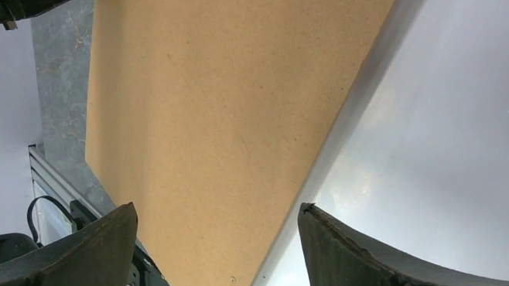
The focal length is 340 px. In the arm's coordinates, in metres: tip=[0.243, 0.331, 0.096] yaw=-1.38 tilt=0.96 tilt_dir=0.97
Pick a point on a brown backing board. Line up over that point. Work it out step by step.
Brown backing board: pixel (225, 64)
Going straight down, the gripper lands at: (306, 178)
Error right in the image ≈ -0.074 m
Error up in the image ≈ 0.068 m
Image right, in the arm's axes = (cos(yaw), sin(yaw)) = (cos(-1.38), sin(-1.38)) = (0.190, -0.982)
Image up, in the arm's axes = (-sin(yaw), cos(yaw)) = (0.982, 0.190)
Move = error right · image right + error up · image up = -0.074 · (0.190, -0.982) + 0.068 · (0.982, 0.190) = (0.053, 0.086) m
Target = tip + move = (0.243, 0.331) + (0.053, 0.086) = (0.296, 0.417) m
Distance to move = √(0.053² + 0.086²) = 0.101 m
Lined up before the move (within 0.02 m)? 0.101 ≥ 0.02, so no
